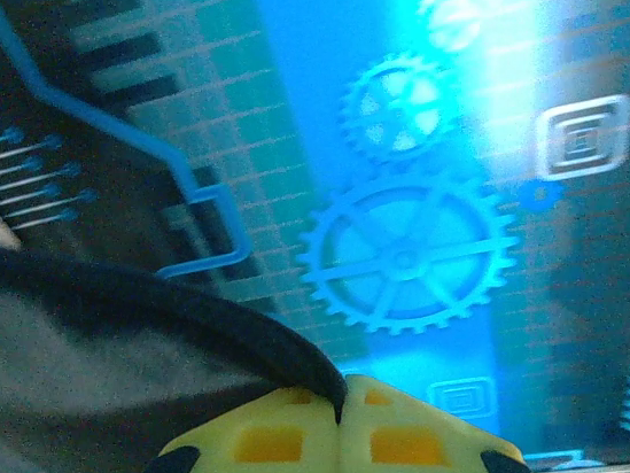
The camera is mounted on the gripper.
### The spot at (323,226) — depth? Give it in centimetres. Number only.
57.1

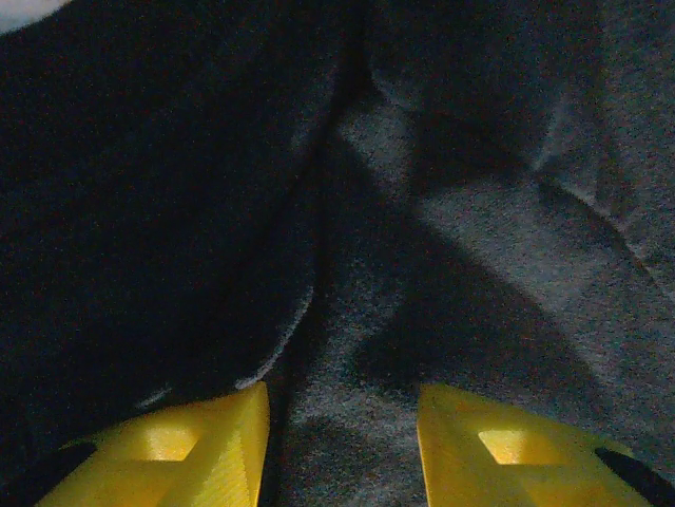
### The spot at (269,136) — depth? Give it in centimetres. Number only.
8.1

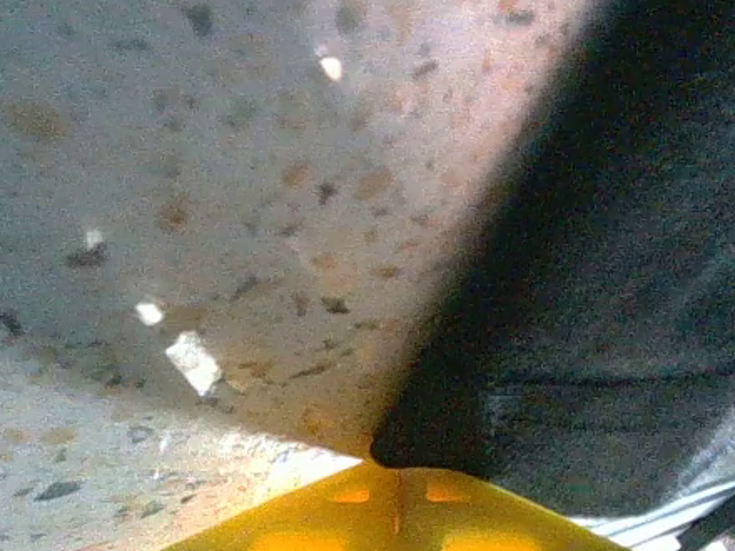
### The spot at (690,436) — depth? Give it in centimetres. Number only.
11.5

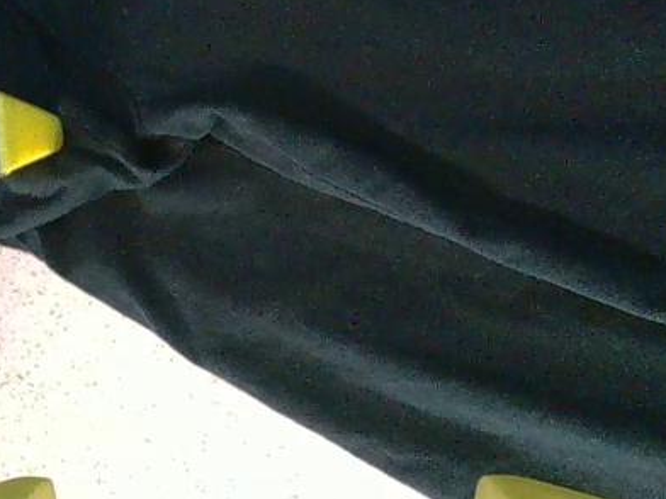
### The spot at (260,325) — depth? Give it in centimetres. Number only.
28.9

